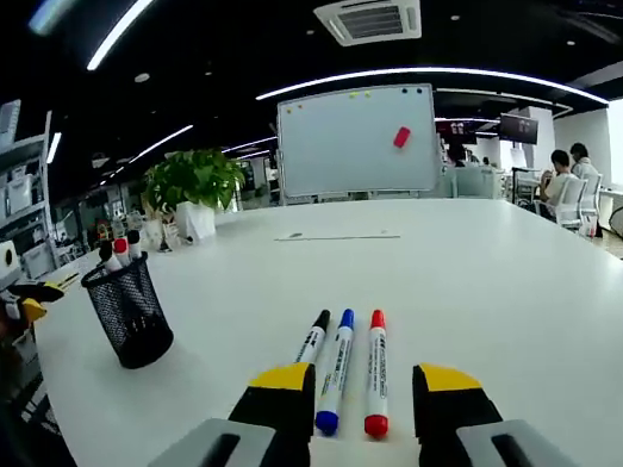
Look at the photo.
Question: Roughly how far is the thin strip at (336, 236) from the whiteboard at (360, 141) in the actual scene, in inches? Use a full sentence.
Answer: Taking depth into account, the thin strip at (336, 236) and the whiteboard at (360, 141) are 36.1 inches apart.

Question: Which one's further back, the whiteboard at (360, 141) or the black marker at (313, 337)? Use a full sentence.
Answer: Of the whiteboard at (360, 141) and the black marker at (313, 337), the more distant from the viewpoint is the whiteboard.

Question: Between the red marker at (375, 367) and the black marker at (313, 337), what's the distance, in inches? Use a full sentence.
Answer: The segment joining the red marker at (375, 367) and the black marker at (313, 337) has a length of 2.4 inches.

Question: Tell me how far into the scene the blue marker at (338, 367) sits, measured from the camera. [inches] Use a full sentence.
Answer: The image puts the blue marker at (338, 367) at a depth of 6.3 inches.

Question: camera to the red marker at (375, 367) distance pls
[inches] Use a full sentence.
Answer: Seen from the camera, the red marker at (375, 367) lies at a depth of 6.1 inches.

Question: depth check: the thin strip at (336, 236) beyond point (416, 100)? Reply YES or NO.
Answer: NO

